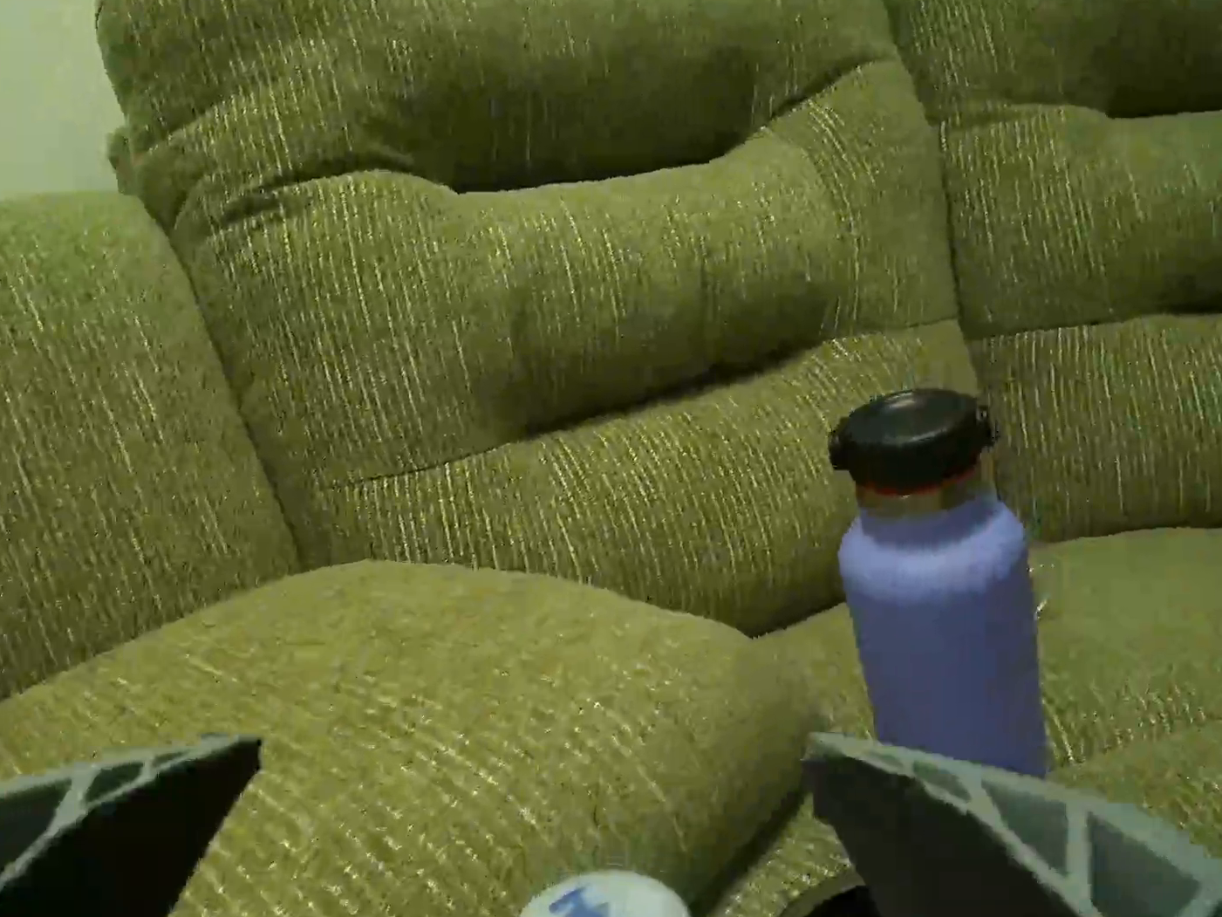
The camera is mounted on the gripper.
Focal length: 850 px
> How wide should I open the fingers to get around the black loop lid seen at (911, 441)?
6 cm
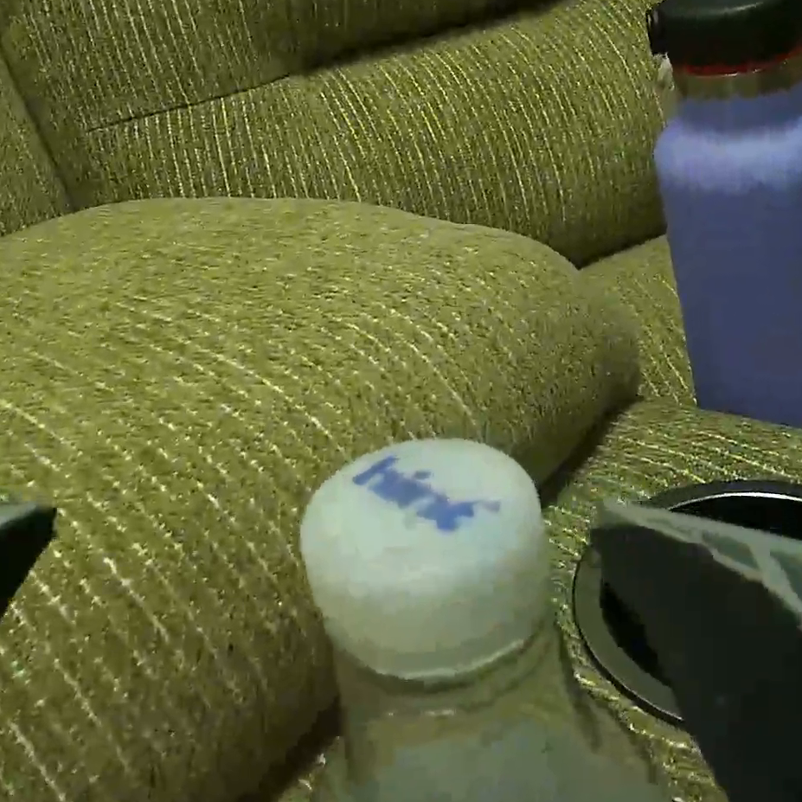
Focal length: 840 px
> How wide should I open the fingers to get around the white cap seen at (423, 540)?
3 cm
